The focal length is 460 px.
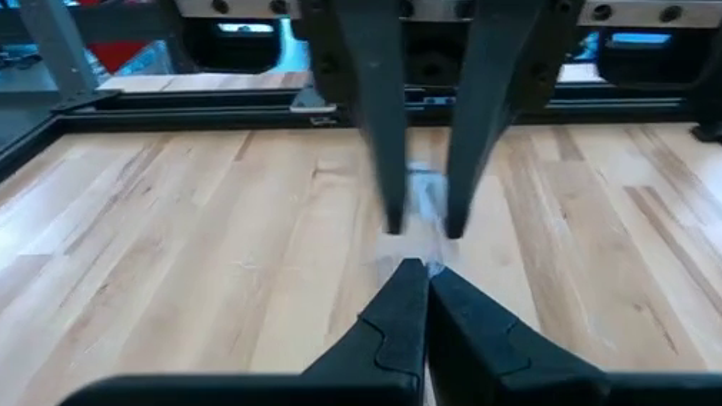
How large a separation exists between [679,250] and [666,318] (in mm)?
74

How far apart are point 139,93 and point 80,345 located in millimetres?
400

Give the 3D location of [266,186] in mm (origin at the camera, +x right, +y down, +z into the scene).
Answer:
(-89, -15, 445)

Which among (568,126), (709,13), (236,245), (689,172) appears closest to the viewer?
(709,13)

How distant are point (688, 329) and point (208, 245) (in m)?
0.345

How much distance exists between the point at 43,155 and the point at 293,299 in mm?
391

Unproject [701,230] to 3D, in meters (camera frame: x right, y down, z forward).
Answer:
(0.265, 0.022, 0.344)

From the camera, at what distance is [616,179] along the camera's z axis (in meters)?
0.409

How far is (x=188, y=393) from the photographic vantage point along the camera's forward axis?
35mm

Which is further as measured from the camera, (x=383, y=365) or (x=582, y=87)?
(x=582, y=87)

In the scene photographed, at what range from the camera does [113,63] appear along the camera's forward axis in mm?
2392

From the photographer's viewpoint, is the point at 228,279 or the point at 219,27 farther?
the point at 228,279

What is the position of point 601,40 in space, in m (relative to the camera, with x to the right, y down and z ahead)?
(0.084, -0.057, 0.157)

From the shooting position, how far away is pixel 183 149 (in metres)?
0.518

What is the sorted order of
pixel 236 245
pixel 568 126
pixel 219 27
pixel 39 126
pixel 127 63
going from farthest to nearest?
pixel 127 63
pixel 39 126
pixel 568 126
pixel 236 245
pixel 219 27

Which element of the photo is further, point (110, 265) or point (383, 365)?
point (110, 265)

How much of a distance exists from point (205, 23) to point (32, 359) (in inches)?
10.23

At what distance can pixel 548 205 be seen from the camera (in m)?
0.387

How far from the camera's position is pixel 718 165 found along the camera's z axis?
41.4cm

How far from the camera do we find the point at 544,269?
32.6 cm

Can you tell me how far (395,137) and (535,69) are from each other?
62 millimetres

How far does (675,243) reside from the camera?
335 mm

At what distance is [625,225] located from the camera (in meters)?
0.356
